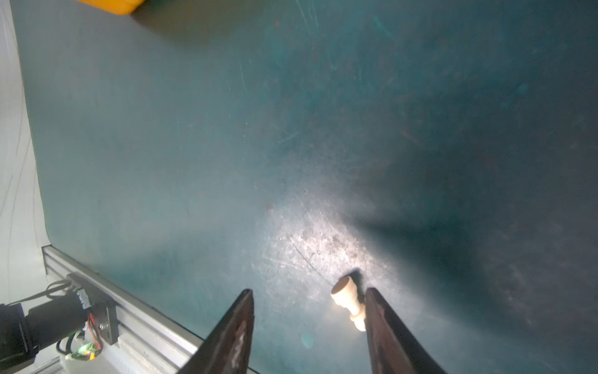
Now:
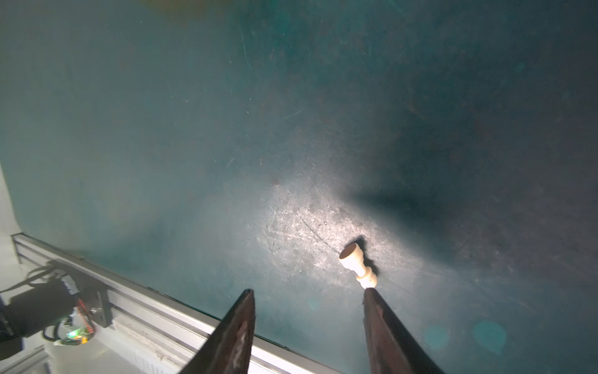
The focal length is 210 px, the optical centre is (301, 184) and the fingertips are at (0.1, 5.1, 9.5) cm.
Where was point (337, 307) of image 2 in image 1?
[331, 346]
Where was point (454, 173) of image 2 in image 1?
[454, 204]
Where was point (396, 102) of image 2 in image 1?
[388, 127]
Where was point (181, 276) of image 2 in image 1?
[181, 298]
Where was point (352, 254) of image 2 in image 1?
[344, 288]
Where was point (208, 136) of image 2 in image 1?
[208, 160]
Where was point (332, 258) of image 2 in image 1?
[325, 291]
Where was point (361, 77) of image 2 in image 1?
[352, 101]
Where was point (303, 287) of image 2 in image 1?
[297, 320]
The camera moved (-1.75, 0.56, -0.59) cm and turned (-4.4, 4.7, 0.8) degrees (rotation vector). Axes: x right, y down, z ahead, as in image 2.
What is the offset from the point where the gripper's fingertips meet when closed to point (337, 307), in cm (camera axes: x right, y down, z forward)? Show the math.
In image 1: (331, 346)
Lens distortion: small
Corrected for the turn = (331, 346) rotated by (4.4, -4.7, -0.8) degrees = (314, 320)
Shift in x = 314 − 337 = -23 px
Pixels from centre = 314 − 301 = 13 px
Depth = (focal length × move right − pixels from centre × move ahead) / shift = (210 × (-1.75) − 13 × (-0.59)) / (-23) = (-367.5 − (-7.67)) / (-23) = -359.83 / (-23) = 15.6 cm
Right of the camera ≈ 2.7 cm
Down from the camera ≈ 8.5 cm
Offset = (right, down, depth) − fingertips = (2.7, 8.5, 15.6) − (0.1, 5.1, 9.5) = (2.6, 3.4, 6.1) cm
If I closed now, would that point be between the fingertips? no
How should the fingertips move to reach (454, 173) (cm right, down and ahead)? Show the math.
In image 1: (454, 204)
Lens distortion: small
Corrected for the turn = (454, 204) rotated by (4.4, -4.7, -0.8) degrees = (429, 185)
Shift in x = 429 − 454 = -25 px
Pixels from centre = 429 − 301 = 128 px
Depth = (focal length × move right − pixels from centre × move ahead) / shift = (210 × (-1.75) − 128 × (-0.59)) / (-25) = (-367.5 − (-75.52)) / (-25) = -291.98 / (-25) = 11.7 cm
Right of the camera = (x − centre x) × depth / focal length = (454 − 301) × 11.7 / 210 = 8.5 cm
Down from the camera = (y − centre y) × depth / focal length = (173 − 184) × 11.7 / 210 = -0.6 cm
Offset = (right, down, depth) − fingertips = (8.5, -0.6, 11.7) − (0.1, 5.1, 9.5) = (8.4, -5.7, 2.2) cm
If I closed now, would that point be between the fingertips? no
